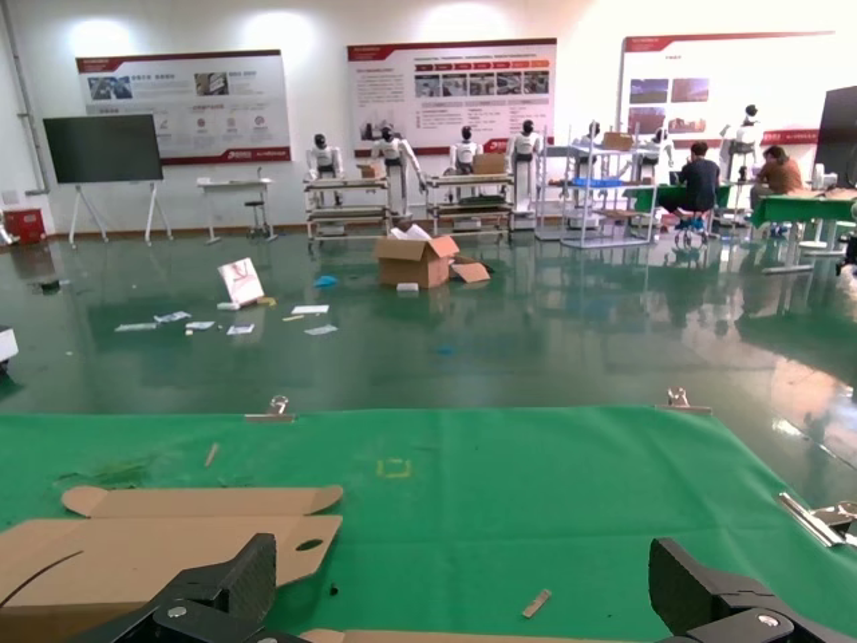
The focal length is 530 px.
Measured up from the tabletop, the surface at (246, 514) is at zero millimetres.
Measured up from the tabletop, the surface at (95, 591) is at forty-three millimetres.
